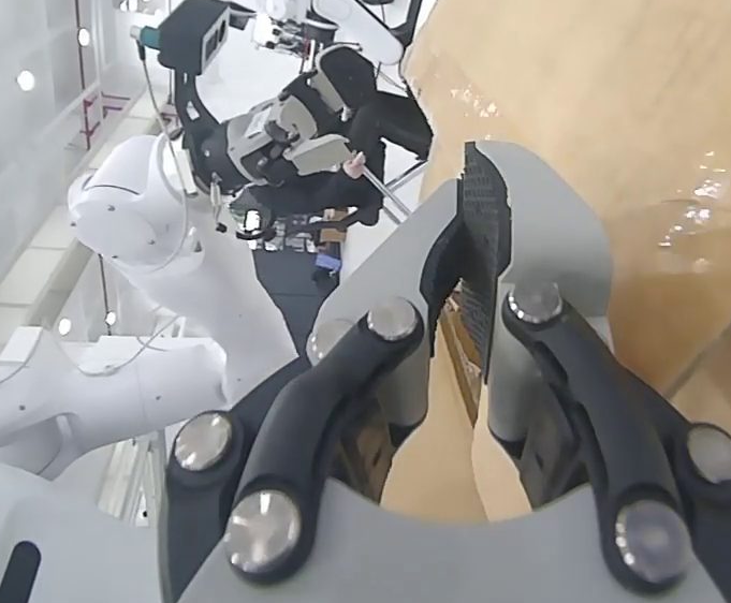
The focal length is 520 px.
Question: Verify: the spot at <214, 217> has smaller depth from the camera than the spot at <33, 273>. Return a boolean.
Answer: true

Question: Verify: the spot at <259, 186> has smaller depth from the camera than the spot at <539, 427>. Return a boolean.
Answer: false

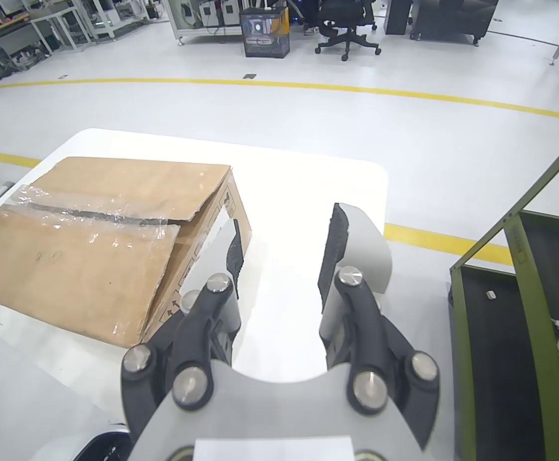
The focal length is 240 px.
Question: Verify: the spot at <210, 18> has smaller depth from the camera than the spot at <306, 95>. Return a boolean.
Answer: false

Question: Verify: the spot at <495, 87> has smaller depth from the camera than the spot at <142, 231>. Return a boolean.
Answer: false

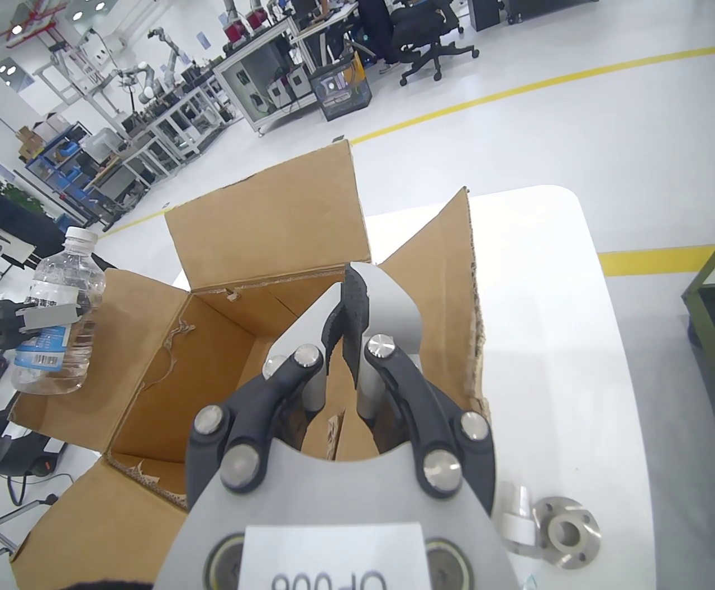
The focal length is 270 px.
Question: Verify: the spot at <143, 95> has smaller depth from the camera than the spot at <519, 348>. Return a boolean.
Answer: false

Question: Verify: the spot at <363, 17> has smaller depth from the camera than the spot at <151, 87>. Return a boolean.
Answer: true

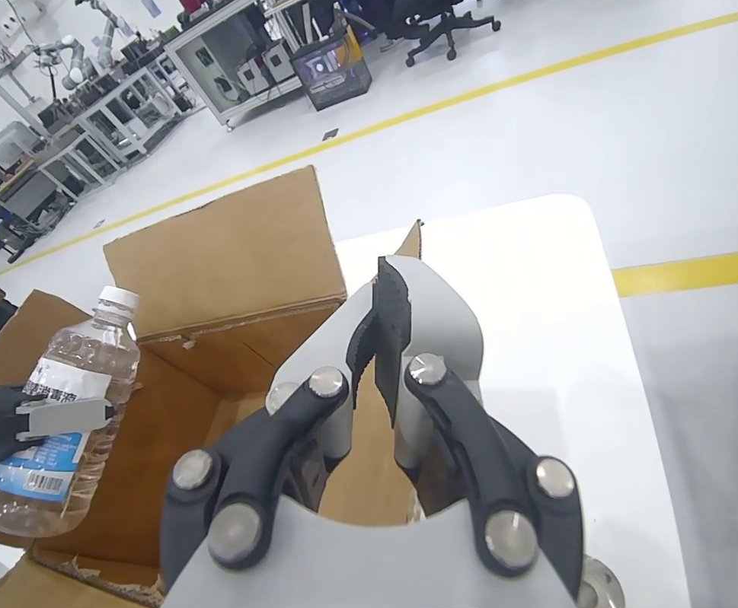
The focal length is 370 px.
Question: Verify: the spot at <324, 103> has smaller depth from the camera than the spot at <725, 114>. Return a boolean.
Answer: false

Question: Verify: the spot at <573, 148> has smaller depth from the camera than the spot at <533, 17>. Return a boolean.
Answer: true

